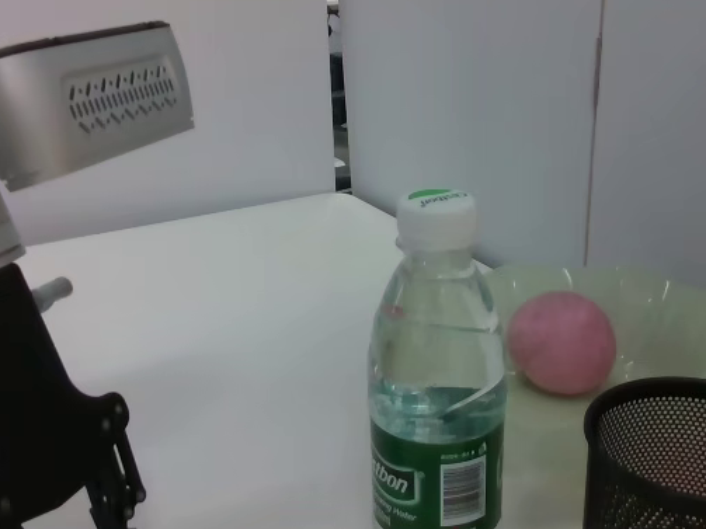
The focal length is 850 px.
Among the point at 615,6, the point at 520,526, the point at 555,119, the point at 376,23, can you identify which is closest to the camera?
the point at 520,526

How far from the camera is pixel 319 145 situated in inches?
37.36

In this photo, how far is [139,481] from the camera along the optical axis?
39.2 centimetres

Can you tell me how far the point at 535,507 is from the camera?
43.5 centimetres

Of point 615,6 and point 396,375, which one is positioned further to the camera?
point 615,6

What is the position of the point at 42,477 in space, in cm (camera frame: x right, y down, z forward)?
(-11.7, 8.0, 32.5)

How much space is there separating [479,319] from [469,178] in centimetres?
42.8

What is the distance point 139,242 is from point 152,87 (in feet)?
1.694

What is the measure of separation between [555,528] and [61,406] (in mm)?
242

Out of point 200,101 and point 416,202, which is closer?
point 416,202

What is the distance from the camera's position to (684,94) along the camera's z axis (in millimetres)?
521

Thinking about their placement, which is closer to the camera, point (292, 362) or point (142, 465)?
point (142, 465)

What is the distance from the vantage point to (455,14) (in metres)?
0.723

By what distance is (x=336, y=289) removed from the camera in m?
0.710

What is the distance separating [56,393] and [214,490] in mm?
153

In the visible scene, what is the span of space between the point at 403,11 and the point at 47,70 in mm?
547

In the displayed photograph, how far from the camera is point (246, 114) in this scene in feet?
2.966

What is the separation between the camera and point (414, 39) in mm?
789

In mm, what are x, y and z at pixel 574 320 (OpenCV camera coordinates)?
(133, 34, 507)

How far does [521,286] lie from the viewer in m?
0.580

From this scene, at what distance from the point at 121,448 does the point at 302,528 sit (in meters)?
0.109

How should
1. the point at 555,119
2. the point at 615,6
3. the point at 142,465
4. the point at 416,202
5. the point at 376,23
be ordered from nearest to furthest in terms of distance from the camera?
the point at 416,202, the point at 142,465, the point at 615,6, the point at 555,119, the point at 376,23

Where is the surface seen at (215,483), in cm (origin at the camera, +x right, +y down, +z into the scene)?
(-7.5, 12.0, 46.7)
